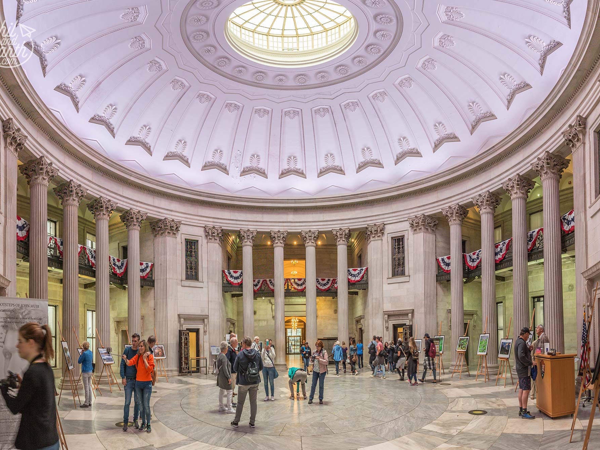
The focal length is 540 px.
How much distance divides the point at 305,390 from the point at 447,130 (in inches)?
633

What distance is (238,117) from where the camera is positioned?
2997 centimetres

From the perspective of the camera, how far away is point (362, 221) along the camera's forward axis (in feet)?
104

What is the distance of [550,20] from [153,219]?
2051 centimetres

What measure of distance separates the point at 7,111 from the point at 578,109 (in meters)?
18.0

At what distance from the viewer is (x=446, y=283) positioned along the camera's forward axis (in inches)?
1165

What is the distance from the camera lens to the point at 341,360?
26678mm

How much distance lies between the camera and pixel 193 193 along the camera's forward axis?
29936 mm

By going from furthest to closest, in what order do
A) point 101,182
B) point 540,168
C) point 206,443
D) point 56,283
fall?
point 56,283 → point 101,182 → point 540,168 → point 206,443

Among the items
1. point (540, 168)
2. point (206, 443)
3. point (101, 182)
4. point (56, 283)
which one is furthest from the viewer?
point (56, 283)

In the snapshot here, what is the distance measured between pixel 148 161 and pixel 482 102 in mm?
17025

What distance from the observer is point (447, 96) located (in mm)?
26412

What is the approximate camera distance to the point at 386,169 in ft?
102

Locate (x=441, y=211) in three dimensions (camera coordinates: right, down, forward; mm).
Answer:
(7442, -711, 28272)

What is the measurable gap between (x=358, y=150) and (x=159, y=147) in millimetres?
11185

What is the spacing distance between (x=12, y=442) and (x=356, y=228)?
1045 inches

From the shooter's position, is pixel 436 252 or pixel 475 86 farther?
pixel 436 252

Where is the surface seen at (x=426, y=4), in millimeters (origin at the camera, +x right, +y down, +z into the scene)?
(5098, -8868, 21577)

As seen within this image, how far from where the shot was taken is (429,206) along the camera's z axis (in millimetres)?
28927

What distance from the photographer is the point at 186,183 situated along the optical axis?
99.6 feet

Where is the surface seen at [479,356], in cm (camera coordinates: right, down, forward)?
(879, 643, 2631)

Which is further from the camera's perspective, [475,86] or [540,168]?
[475,86]
